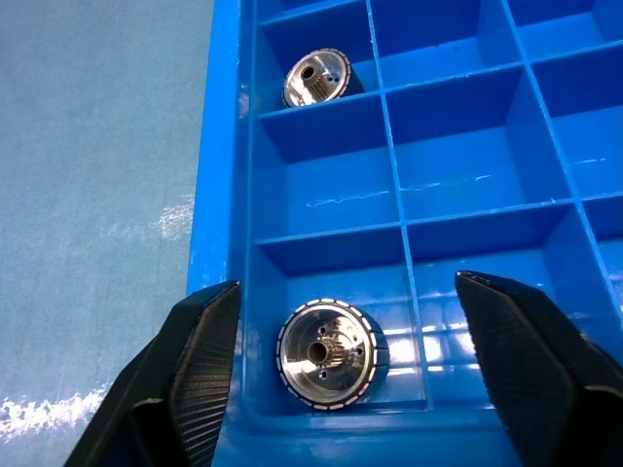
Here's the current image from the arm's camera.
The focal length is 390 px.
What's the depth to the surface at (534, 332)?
7.0 centimeters

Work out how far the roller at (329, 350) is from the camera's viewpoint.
13.0 centimeters

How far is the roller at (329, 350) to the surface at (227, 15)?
14.4 centimeters

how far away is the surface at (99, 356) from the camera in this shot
19.5 centimeters

